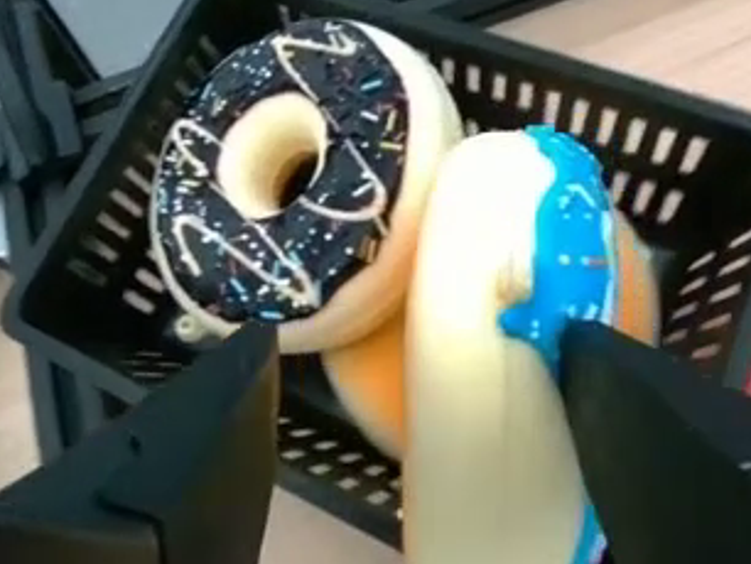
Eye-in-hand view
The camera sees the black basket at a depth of 18.5 centimetres.
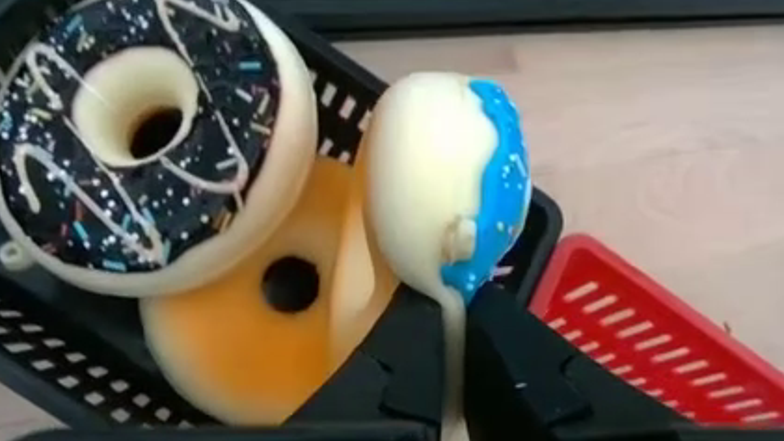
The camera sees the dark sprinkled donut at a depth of 13.6 centimetres.
